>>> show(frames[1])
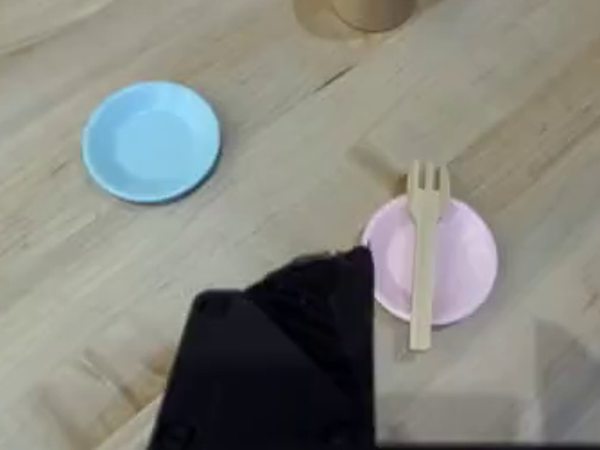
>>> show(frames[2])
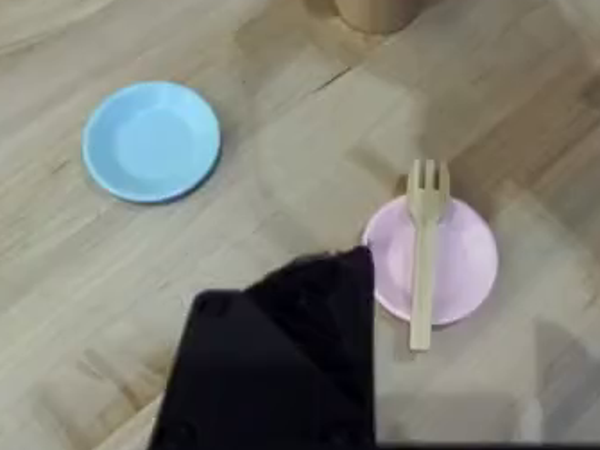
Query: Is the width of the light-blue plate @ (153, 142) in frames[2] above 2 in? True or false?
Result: True
